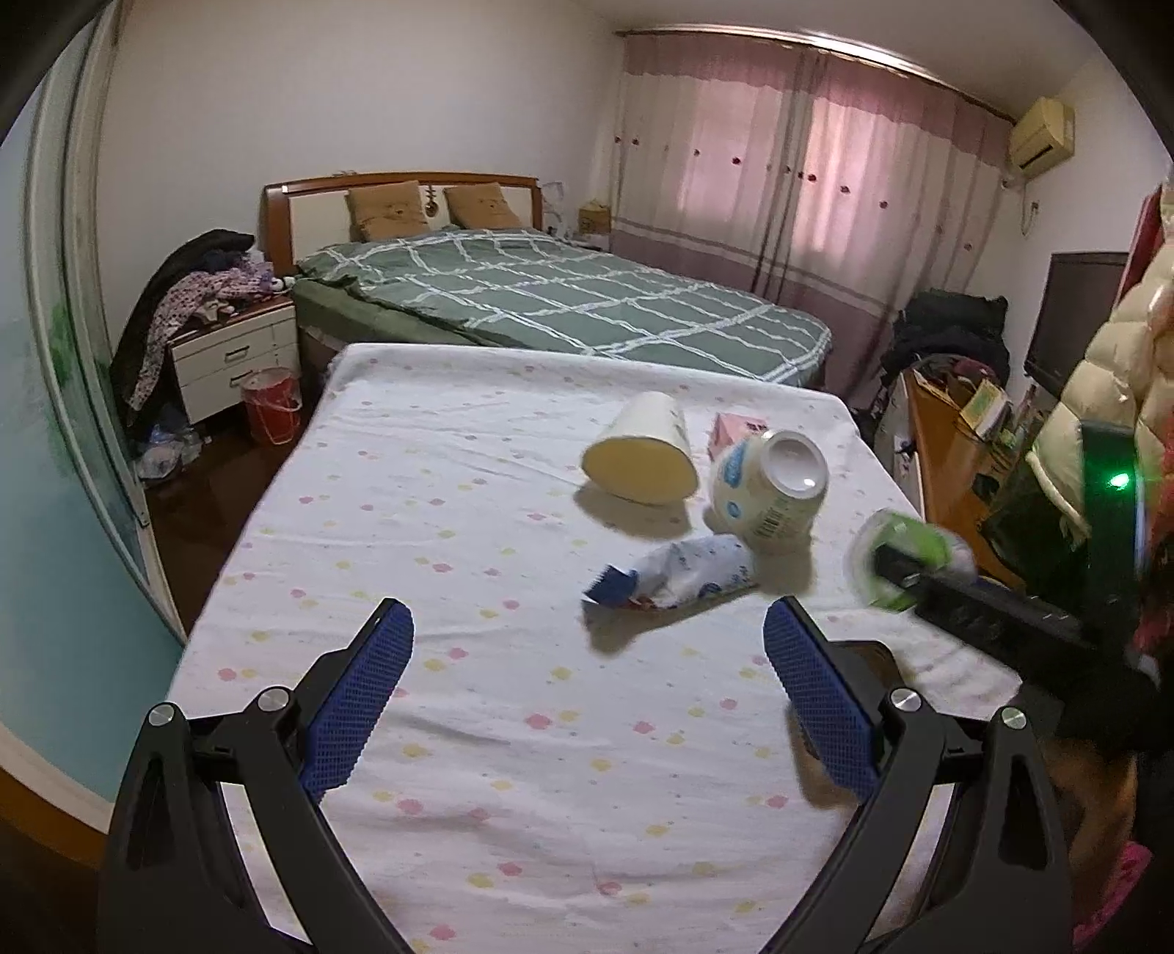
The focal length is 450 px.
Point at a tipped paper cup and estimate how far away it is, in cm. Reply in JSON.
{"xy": [641, 459], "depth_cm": 31.9}
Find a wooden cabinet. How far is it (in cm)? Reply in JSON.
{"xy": [946, 448], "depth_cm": 105.5}
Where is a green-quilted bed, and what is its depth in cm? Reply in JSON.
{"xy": [573, 300], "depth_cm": 153.0}
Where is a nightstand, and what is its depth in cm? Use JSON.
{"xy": [235, 359], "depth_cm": 139.7}
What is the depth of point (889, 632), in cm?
25.8
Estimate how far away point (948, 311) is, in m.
1.836
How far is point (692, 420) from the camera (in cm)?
45.5
